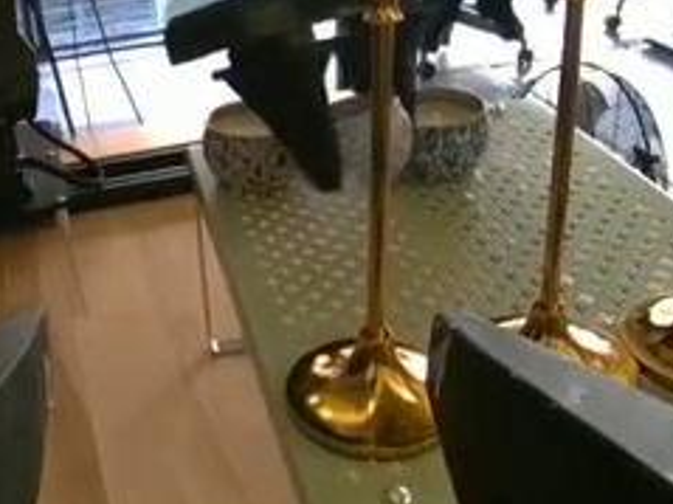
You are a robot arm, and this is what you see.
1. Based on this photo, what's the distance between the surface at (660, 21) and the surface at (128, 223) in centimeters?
I get 342.0 centimeters.
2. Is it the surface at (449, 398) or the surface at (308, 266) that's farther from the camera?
It would be the surface at (308, 266).
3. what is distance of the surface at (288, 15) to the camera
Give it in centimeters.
Its depth is about 39.6 centimeters.
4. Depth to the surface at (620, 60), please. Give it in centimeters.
The camera is 359.8 centimeters from the surface at (620, 60).
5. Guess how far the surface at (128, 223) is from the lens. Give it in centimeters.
Depth: 79.6 centimeters.
